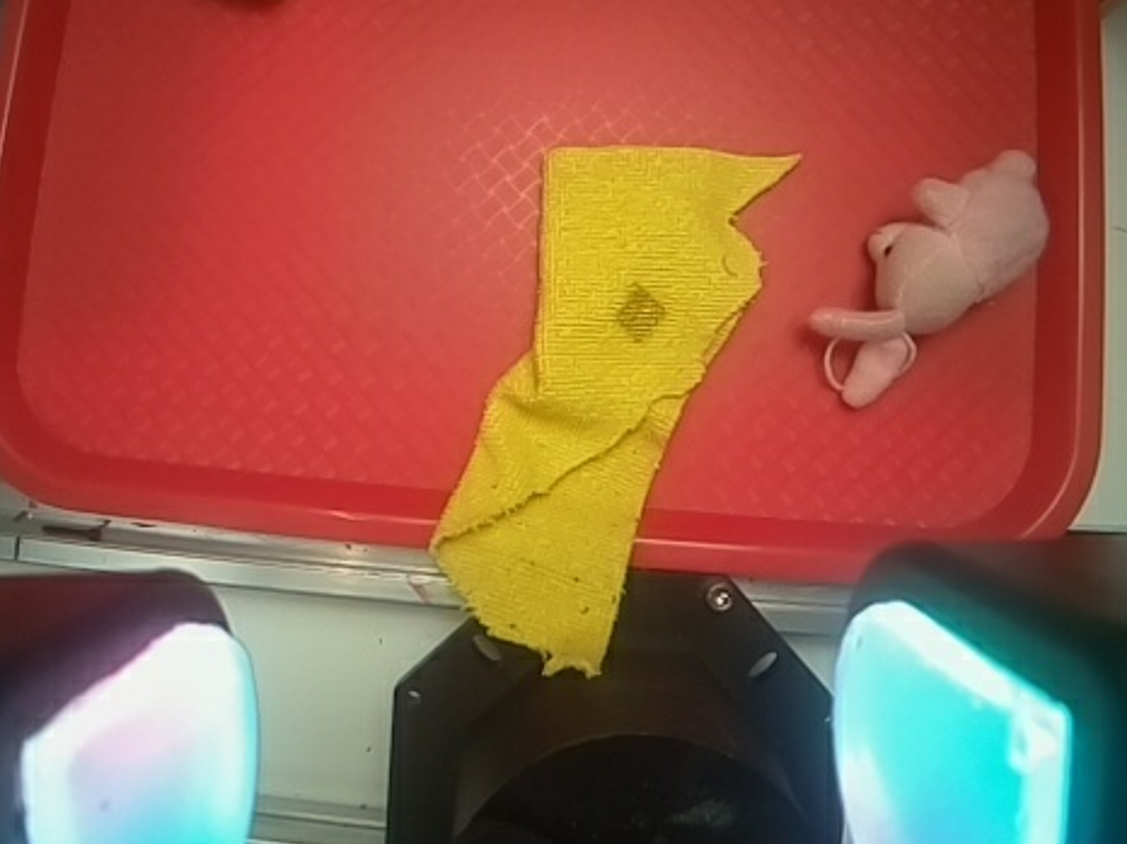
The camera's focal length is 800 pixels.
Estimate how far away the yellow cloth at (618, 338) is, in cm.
27.7
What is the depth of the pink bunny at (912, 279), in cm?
27.2
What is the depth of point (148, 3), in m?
0.30
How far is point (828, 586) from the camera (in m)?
0.28
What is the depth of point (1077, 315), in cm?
27.1
